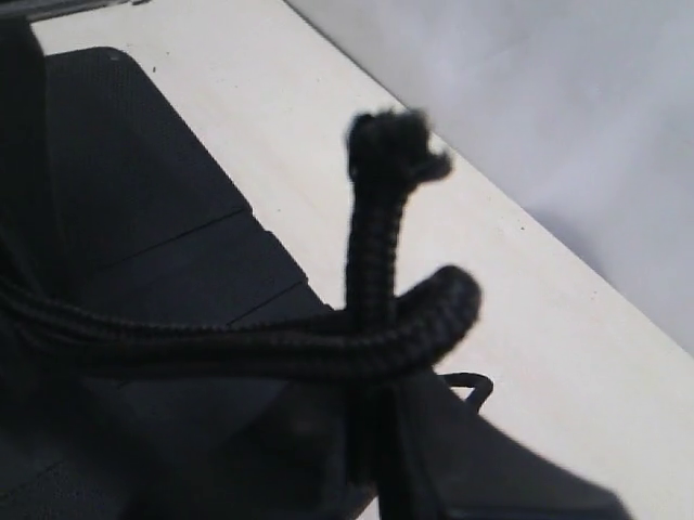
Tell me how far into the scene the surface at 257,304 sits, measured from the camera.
Measured from the camera, the surface at 257,304 is 7.6in away.
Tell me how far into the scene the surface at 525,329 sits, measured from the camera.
Measured from the camera, the surface at 525,329 is 13.2in away.
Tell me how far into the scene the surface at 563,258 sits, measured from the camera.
Measured from the camera, the surface at 563,258 is 15.4in away.
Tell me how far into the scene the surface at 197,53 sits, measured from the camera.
Measured from the camera, the surface at 197,53 is 14.2in away.
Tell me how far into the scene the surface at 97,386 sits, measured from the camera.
Measured from the camera, the surface at 97,386 is 6.2in away.
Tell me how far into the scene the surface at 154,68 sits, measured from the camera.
Measured from the camera, the surface at 154,68 is 13.2in away.
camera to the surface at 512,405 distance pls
The image puts the surface at 512,405 at a depth of 11.7in.
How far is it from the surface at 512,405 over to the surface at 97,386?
The direct distance between the surface at 512,405 and the surface at 97,386 works out to 8.7in.
